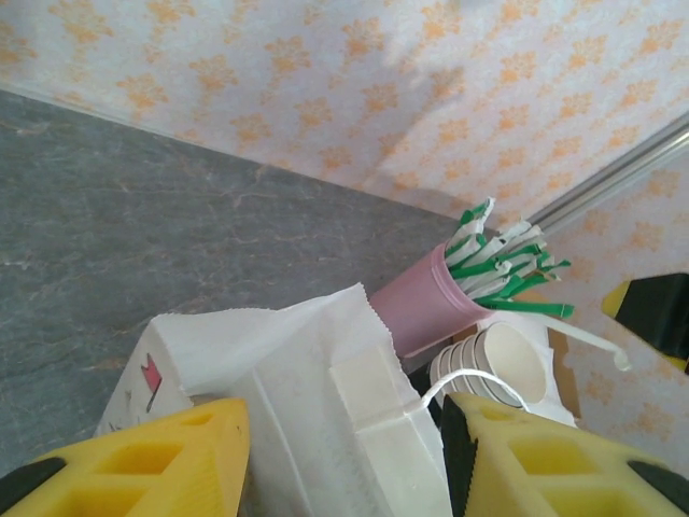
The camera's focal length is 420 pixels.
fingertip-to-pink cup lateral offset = 4 inches to the right.
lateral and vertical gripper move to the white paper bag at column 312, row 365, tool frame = 1 inch to the left, then 4 inches down.
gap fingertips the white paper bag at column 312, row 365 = 7 inches.
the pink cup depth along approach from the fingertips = 15 inches.
